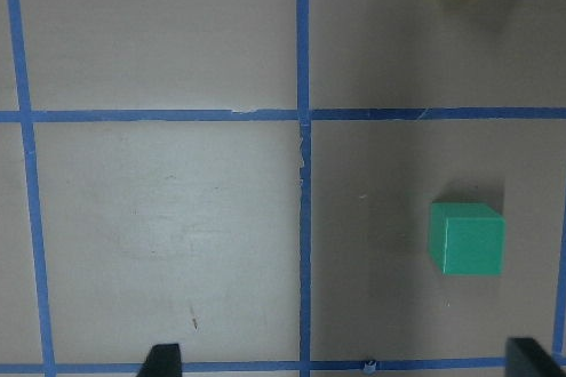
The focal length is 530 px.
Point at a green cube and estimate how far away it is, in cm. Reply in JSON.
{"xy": [467, 231], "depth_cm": 42.9}
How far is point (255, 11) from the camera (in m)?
0.441
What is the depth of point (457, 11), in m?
0.445
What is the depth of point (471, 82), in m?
0.456
